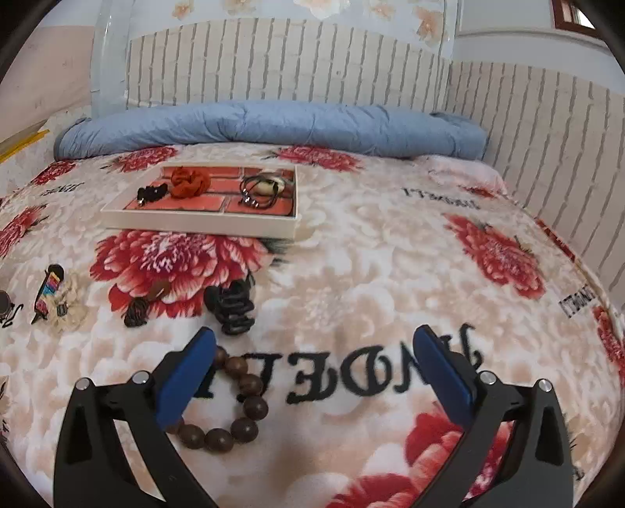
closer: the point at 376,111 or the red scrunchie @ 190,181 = red scrunchie @ 190,181
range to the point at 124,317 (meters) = 0.187
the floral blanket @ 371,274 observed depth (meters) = 0.290
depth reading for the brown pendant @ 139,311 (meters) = 0.183
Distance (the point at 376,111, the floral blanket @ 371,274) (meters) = 0.817
